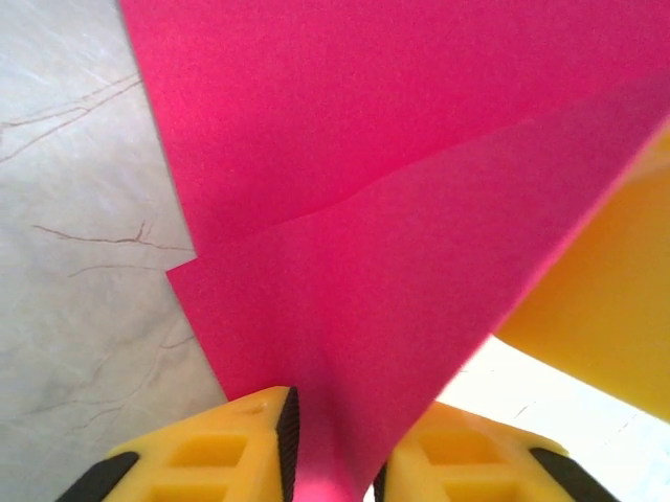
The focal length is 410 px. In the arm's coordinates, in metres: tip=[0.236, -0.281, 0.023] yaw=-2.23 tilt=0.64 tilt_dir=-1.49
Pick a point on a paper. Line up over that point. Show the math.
Paper: at (352, 274)
Spot straight below the gripper: (332, 407)
Gap right in the image: about -0.006 m (measured parallel to the ground, though from here the point appears right of the landing spot)
Gap up in the image: about 0.032 m
Image right, in the arm's axes = (cos(yaw), sin(yaw)) = (cos(-2.23), sin(-2.23)) = (-0.612, -0.790)
Image up, in the arm's axes = (-sin(yaw), cos(yaw)) = (0.790, -0.612)
Move = gap right * image right + gap up * image up = -0.006 * (-0.612, -0.790) + 0.032 * (0.790, -0.612) = (0.029, -0.015) m
Target = tip + move = (0.236, -0.281) + (0.029, -0.015) = (0.265, -0.296) m
Length of the move = sqrt(0.029^2 + (-0.015)^2) = 0.033 m
Lined up before the move (within 0.02 m)? 0.033 >= 0.02, so no
